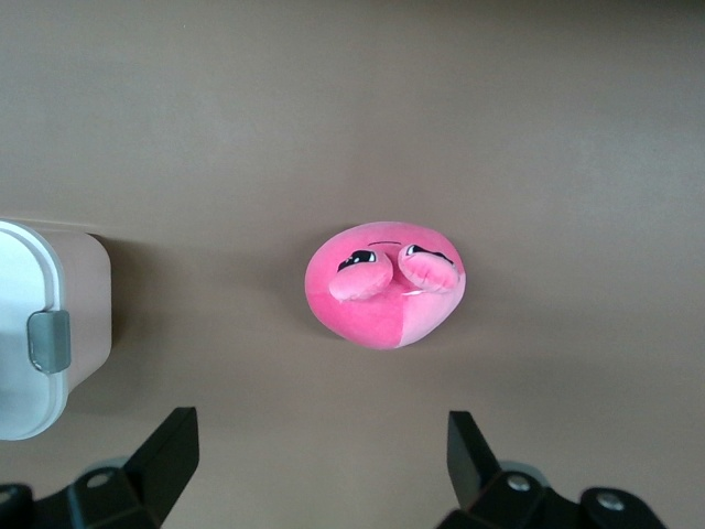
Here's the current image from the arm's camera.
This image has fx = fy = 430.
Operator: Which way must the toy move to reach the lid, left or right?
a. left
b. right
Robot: a.
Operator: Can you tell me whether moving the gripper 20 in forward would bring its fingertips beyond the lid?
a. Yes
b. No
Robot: a.
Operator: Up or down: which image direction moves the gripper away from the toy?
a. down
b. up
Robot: a.
